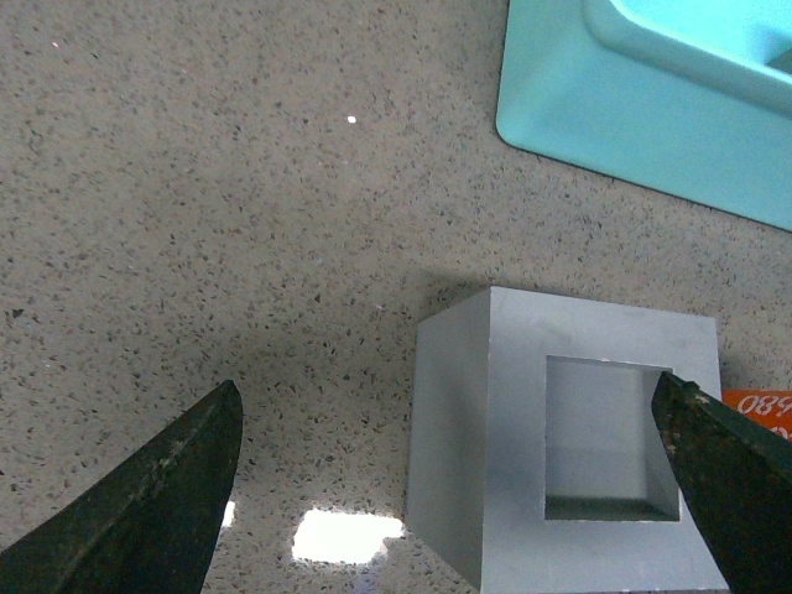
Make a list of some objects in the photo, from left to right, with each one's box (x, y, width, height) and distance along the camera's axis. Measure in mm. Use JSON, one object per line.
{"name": "gray square block", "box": [406, 287, 320, 307], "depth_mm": 148}
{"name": "turquoise plastic container", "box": [496, 0, 296, 230], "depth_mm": 196}
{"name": "orange object", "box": [723, 390, 69, 52], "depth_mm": 221}

